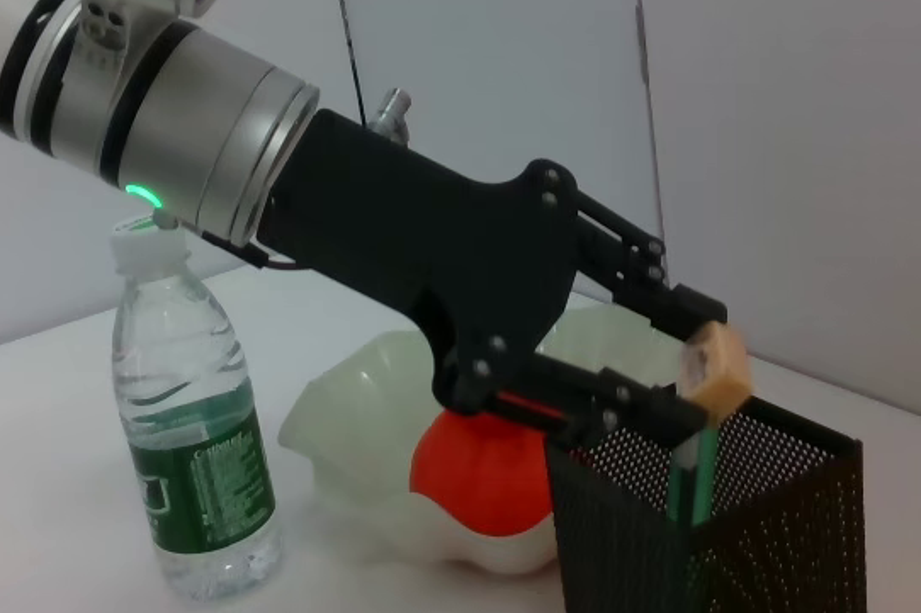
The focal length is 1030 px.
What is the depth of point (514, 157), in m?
0.781
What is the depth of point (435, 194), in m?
0.286
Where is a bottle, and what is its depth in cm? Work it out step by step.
Pixel: (182, 388)
Edge pixels: (123, 421), (252, 391)
Span in pixels = √((252 − 123)² + (421 − 391)²) = 132 px
Real span ≈ 5.8 cm
Depth = focal length × real span / span in pixels = 1030 × 5.8 / 132 = 45.3 cm
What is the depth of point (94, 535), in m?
0.551
